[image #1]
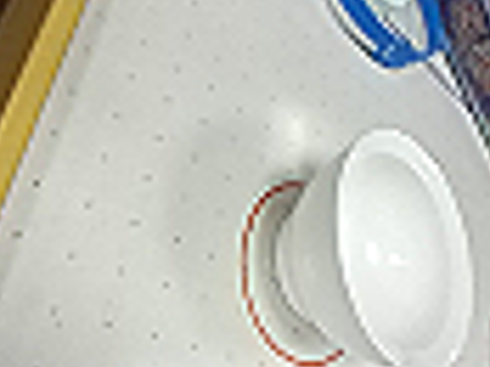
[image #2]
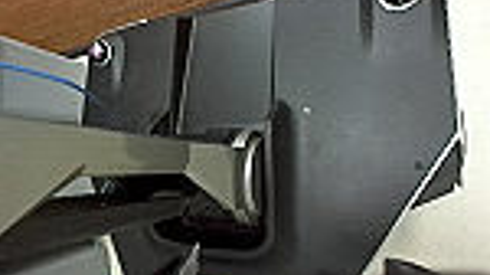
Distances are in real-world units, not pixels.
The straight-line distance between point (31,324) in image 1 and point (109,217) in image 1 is 6 centimetres.
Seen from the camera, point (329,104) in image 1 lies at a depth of 41 centimetres.
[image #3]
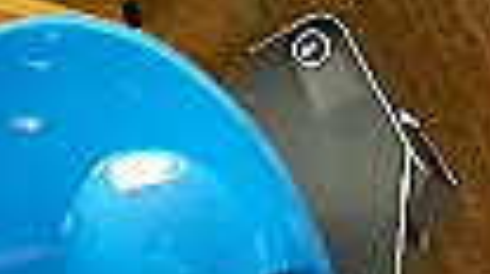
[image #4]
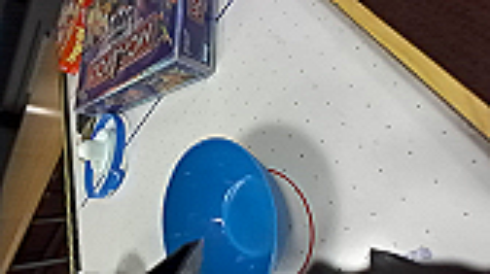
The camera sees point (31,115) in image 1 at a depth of 23 centimetres.
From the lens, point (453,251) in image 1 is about 35 centimetres away.
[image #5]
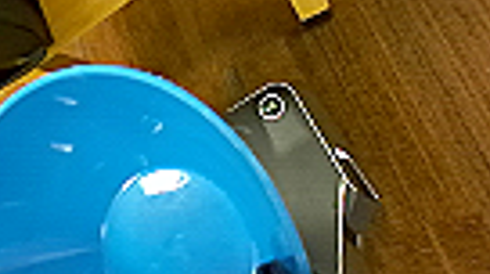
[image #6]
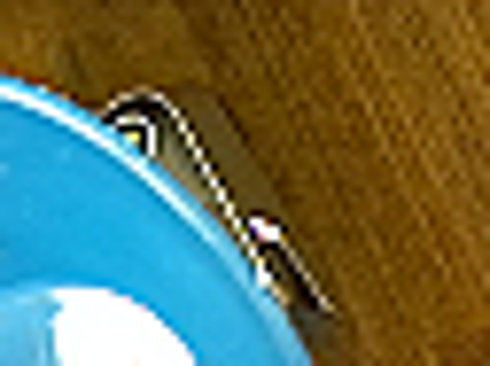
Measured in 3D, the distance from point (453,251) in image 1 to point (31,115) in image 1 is 28 centimetres.
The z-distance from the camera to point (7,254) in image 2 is 16 centimetres.
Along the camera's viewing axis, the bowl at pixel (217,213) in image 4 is 31 centimetres out.
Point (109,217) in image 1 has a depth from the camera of 26 centimetres.
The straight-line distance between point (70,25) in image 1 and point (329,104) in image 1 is 22 centimetres.
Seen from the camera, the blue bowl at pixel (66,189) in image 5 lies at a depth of 18 centimetres.
